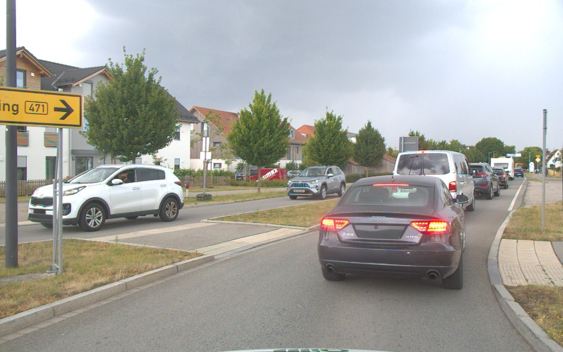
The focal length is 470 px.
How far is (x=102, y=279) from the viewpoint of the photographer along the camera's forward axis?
248 inches

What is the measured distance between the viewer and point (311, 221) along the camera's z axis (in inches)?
519

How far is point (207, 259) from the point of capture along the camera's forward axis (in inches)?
312

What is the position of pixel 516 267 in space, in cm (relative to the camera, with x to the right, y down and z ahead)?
(351, 136, 720)

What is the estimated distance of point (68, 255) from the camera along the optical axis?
8.27 m

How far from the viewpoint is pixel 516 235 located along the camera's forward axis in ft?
32.8

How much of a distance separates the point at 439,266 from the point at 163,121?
63.6ft

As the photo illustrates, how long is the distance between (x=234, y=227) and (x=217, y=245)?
2713mm

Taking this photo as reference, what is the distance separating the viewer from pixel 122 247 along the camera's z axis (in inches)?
345

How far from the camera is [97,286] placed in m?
5.90

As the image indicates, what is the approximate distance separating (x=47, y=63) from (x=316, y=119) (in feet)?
77.7

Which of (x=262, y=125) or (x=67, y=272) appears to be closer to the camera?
(x=67, y=272)

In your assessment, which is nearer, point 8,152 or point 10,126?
point 10,126

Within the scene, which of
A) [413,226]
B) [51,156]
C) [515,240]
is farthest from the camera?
[51,156]

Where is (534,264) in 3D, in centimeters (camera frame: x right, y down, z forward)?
(385, 135, 733)

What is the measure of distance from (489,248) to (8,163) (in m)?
32.6

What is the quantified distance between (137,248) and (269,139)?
23512 mm

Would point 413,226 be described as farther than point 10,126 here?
No

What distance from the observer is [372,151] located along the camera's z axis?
5362 centimetres

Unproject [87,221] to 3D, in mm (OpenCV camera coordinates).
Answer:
(-4895, 1138, 11677)

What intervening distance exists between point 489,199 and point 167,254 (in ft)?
56.3

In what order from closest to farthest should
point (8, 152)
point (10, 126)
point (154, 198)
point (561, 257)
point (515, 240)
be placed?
point (10, 126) < point (561, 257) < point (515, 240) < point (154, 198) < point (8, 152)

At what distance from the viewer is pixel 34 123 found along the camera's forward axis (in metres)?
6.01
